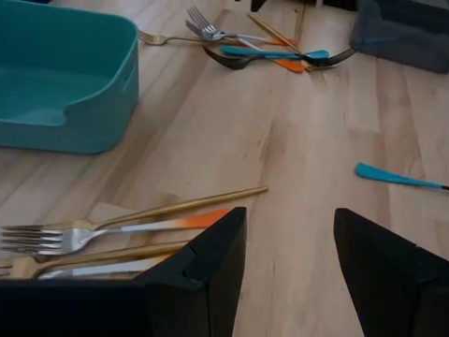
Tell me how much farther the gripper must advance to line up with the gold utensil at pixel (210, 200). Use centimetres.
16.0 centimetres
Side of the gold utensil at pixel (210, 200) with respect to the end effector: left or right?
left
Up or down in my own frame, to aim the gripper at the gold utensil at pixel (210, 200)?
down
